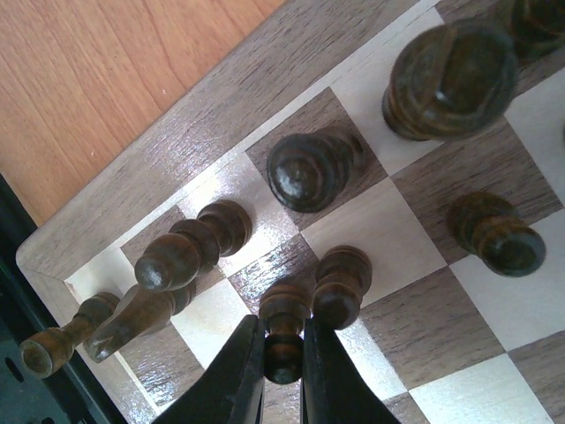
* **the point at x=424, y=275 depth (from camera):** 4 in.
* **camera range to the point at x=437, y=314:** 4 in.
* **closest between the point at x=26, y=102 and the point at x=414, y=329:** The point at x=414, y=329.
